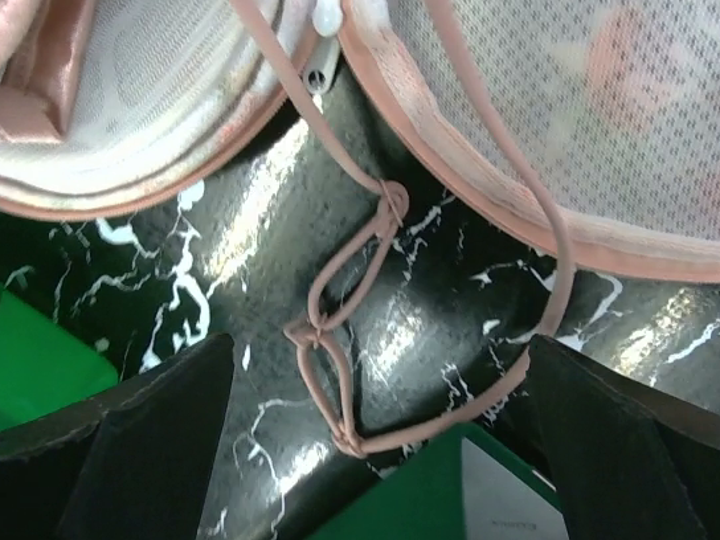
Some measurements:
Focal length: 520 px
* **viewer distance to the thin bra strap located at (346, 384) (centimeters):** 18
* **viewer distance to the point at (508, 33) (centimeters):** 13
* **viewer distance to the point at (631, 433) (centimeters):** 9
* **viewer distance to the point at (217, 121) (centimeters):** 14
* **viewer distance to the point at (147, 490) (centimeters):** 10
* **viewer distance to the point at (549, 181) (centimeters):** 14
